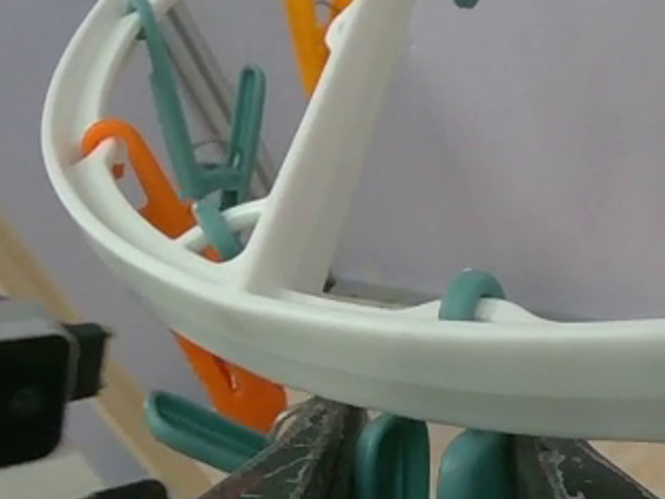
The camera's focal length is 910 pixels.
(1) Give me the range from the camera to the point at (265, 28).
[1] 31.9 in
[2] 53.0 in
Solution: [1] 31.9 in
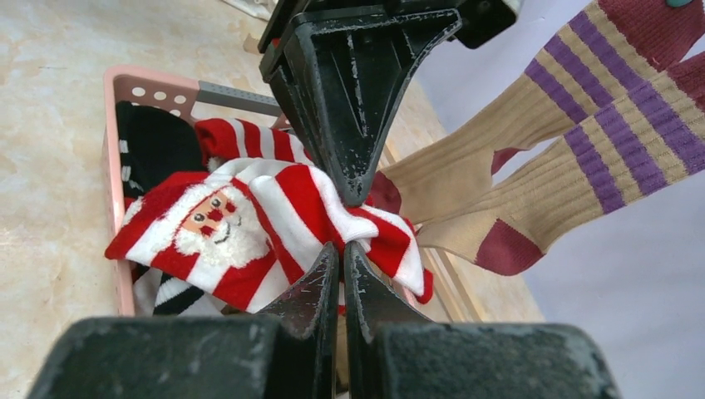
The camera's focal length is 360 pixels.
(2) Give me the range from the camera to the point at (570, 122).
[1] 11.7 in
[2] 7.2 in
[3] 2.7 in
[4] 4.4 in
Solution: [1] 11.7 in
